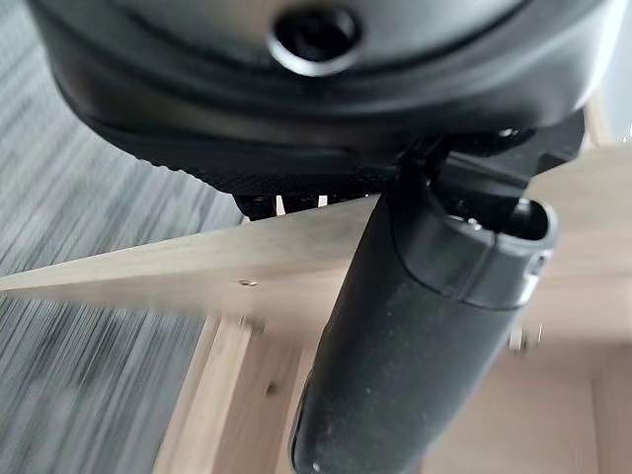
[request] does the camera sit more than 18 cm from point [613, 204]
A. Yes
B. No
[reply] B
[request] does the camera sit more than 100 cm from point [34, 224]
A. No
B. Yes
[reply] A
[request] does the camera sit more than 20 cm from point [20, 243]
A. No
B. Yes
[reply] B
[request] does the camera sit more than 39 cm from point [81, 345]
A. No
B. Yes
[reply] B
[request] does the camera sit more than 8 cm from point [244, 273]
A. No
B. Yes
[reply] B
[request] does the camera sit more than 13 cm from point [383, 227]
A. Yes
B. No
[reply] B
